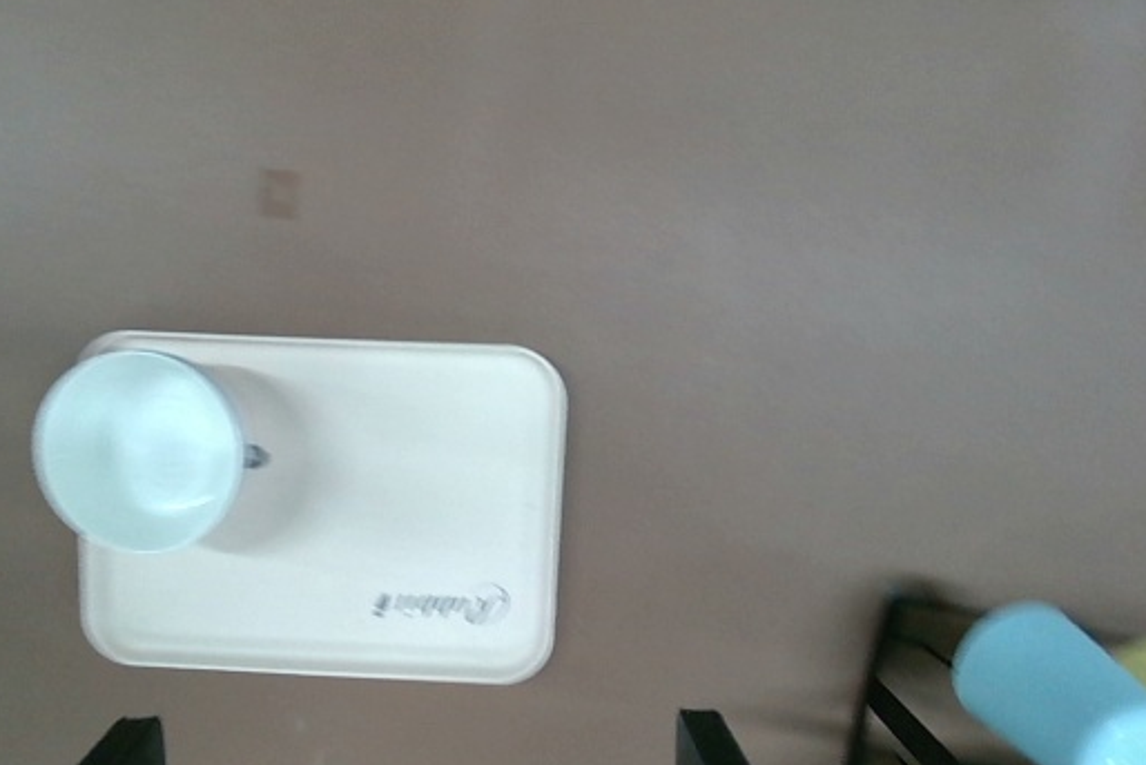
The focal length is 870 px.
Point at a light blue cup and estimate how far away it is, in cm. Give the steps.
Position in the image: (1031, 672)
Opposite edges: (1033, 759), (1114, 661)
Size in the image = √((1114 - 1033)² + (759 - 661)²) = 127 px
Actual size ≈ 6.3 cm
Distance from the camera = focal length · actual size / size in the image = 870 · 6.3 / 127 = 43.2 cm
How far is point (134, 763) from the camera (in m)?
0.138
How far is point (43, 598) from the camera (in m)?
0.572
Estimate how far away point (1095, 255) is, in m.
0.532
